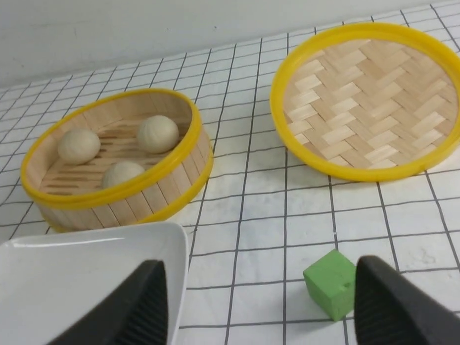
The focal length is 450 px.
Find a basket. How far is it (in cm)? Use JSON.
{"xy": [80, 207], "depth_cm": 46.7}
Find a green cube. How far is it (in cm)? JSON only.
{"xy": [329, 274], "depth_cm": 34.3}
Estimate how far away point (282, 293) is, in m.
0.384
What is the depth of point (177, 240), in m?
0.445
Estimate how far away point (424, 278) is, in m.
0.360
